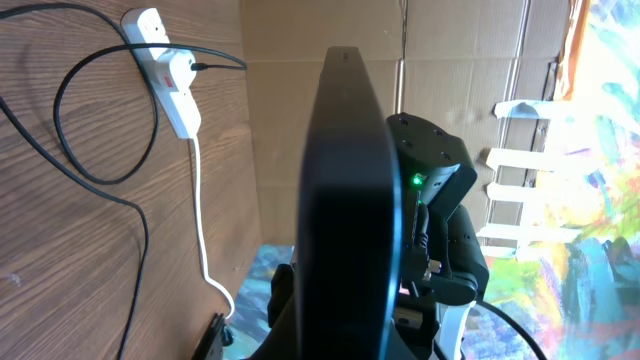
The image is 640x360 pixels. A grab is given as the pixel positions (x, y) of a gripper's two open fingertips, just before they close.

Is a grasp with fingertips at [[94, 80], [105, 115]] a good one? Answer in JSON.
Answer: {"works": false, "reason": "misses"}

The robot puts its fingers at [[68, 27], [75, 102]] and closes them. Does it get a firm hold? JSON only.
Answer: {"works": true}

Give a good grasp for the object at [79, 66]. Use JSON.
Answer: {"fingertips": [[47, 71], [76, 78]]}

